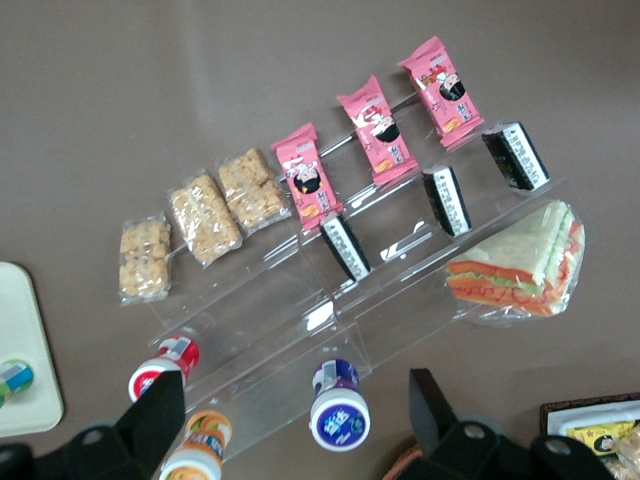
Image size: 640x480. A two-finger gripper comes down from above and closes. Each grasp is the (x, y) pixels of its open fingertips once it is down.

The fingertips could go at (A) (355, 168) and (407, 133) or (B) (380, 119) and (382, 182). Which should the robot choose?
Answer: A

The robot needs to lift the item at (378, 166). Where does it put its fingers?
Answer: [[351, 148], [398, 123]]

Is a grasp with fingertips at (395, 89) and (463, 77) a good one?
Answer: Yes

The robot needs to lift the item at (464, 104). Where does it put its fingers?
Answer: [[409, 111], [464, 81]]

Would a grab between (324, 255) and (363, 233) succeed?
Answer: Yes

